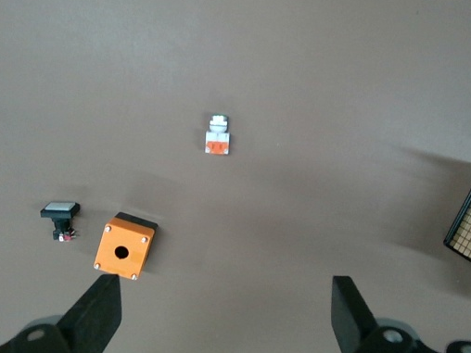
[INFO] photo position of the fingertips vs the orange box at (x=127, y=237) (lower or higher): Lower.
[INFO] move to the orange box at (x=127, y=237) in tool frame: 17.8 cm to the left, 9.2 cm down and 38.4 cm forward.
